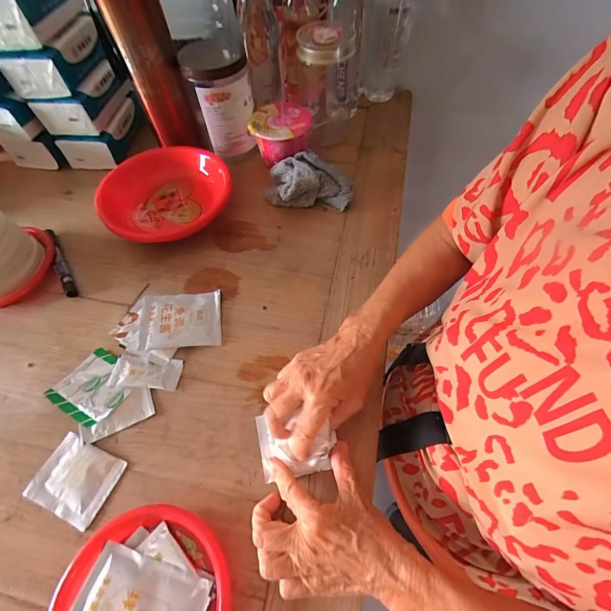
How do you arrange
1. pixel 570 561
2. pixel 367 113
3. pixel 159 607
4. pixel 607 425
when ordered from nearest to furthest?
pixel 607 425, pixel 570 561, pixel 159 607, pixel 367 113

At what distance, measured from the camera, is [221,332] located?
0.425 m

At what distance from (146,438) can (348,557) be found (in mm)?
234

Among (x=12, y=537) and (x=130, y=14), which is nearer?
(x=12, y=537)

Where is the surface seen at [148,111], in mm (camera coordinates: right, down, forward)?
(-246, -304, 530)

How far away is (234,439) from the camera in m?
0.360

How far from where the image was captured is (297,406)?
1.042 feet

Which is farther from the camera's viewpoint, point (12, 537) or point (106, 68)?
point (106, 68)

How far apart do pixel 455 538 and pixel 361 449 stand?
4.40 inches

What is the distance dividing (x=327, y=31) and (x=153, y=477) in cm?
61.9

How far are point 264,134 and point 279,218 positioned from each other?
13.2 centimetres

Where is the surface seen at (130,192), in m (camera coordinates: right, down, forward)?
(-0.266, -0.173, 0.517)

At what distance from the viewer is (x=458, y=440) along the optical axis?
0.282 m

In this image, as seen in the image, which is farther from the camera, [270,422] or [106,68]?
[106,68]

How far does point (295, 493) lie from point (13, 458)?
0.999 ft

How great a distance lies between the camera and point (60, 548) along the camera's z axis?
314 mm

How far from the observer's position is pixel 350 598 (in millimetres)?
287

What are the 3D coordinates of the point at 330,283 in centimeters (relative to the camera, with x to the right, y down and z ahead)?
(3.4, -2.9, 45.5)

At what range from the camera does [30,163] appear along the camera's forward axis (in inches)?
23.37

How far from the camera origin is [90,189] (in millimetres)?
558

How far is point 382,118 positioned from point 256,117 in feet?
0.883

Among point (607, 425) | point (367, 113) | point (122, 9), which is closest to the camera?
point (607, 425)

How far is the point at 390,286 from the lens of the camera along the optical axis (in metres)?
0.350
